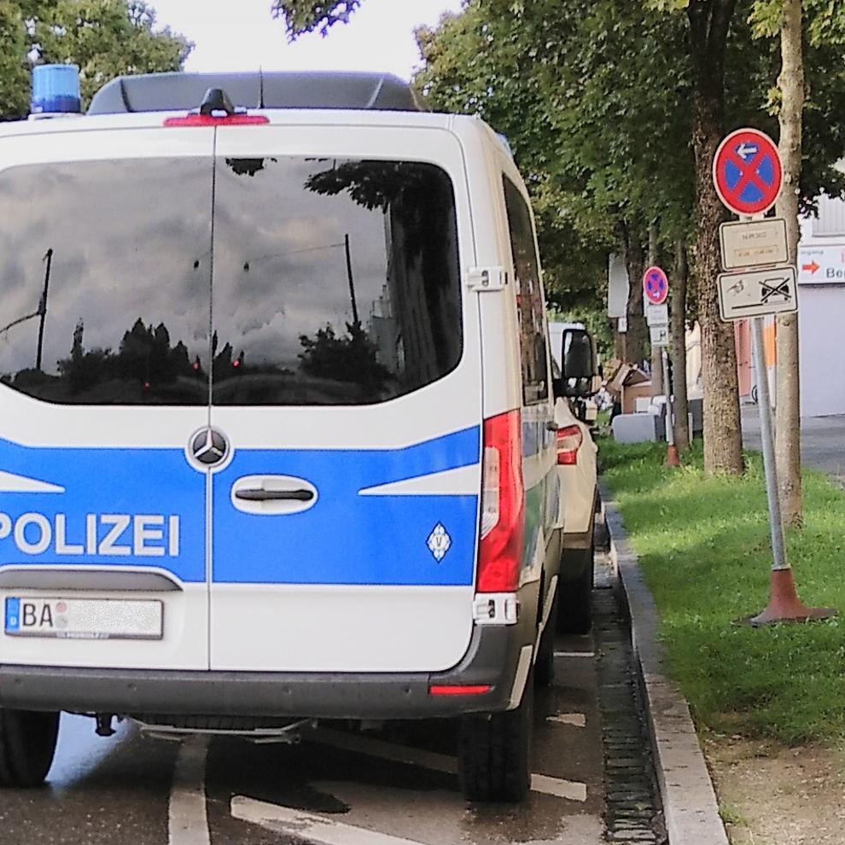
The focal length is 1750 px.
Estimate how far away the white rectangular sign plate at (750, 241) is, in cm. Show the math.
Edge pixels: (720, 247), (787, 241)
True size ≈ 37.1 cm
Size in pixels = sqrt((787 - 720)^2 + (247 - 241)^2) = 67 px
Depth = focal length * true size / size in pixels = 1750 * 37.1 / 67 = 969.0 cm
